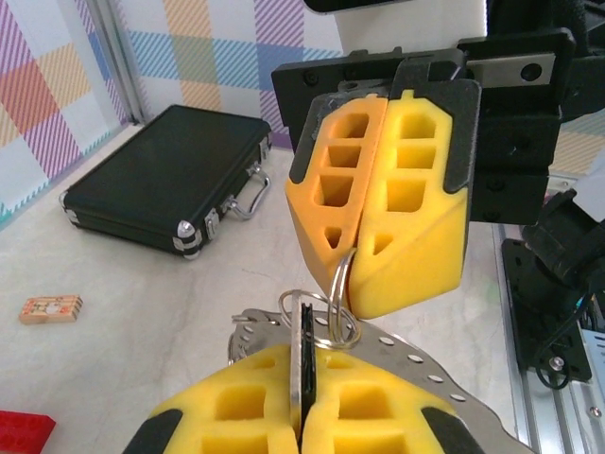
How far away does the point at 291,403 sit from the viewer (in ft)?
0.208

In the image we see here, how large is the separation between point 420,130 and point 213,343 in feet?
1.227

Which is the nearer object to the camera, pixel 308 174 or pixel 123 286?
pixel 308 174

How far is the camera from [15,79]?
57.2cm

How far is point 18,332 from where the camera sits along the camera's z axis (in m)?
0.429

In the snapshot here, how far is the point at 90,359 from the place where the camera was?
406 mm

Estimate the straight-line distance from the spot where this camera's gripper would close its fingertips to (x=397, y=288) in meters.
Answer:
0.032

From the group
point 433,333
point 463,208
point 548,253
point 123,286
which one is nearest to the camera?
point 463,208

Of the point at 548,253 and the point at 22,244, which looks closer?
the point at 548,253

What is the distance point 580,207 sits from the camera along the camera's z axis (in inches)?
14.11

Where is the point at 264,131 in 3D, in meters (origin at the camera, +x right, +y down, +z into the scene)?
(-0.057, -0.167, 0.643)

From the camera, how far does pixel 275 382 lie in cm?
7.2

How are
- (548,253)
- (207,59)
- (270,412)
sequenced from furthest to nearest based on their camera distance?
(207,59) > (548,253) > (270,412)

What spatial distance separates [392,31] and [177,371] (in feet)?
1.257

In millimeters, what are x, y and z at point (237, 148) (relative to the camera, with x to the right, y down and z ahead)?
(-95, -127, 595)

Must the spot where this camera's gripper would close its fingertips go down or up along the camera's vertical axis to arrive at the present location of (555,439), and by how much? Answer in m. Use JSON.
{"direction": "down", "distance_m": 0.167}

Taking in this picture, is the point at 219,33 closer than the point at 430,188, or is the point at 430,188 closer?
the point at 430,188

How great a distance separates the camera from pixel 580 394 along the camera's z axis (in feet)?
1.253

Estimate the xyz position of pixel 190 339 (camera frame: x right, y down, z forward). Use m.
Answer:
(-0.122, 0.127, 0.425)

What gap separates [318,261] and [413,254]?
0.95 inches

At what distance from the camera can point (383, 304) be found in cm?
9.6

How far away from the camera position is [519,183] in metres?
0.138

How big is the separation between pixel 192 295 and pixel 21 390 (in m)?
0.195

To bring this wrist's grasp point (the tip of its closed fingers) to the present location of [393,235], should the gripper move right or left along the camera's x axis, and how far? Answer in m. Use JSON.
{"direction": "right", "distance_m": 0.023}

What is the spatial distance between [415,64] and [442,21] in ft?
0.081

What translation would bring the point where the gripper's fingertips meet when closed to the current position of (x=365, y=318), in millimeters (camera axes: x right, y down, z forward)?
(17, -12, 4)
